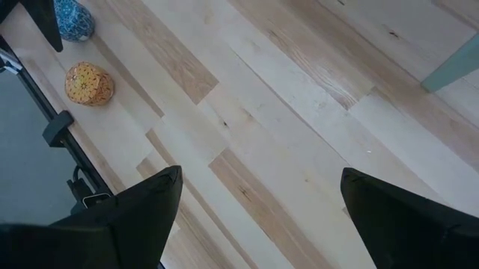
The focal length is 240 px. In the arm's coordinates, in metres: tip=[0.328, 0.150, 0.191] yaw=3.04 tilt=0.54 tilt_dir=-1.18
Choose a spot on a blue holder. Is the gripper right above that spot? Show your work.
Blue holder: at (73, 18)
Going straight down, the gripper lands at: (293, 167)
Gap right in the image ≈ -0.319 m
Gap up in the image ≈ 0.226 m
Image right, in the arm's axes = (cos(yaw), sin(yaw)) = (cos(3.04), sin(3.04)) = (-0.995, 0.101)
Image up, in the arm's axes = (-sin(yaw), cos(yaw)) = (-0.101, -0.995)
Move = gap right * image right + gap up * image up = -0.319 * (-0.995, 0.101) + 0.226 * (-0.101, -0.995) = (0.295, -0.257) m
New position = tip + move = (0.328, 0.150) + (0.295, -0.257) = (0.623, -0.107) m
Distance to move = sqrt(0.295^2 + (-0.257)^2) = 0.391 m
Lined up (within 0.02 m)? 0.391 >= 0.02, so no
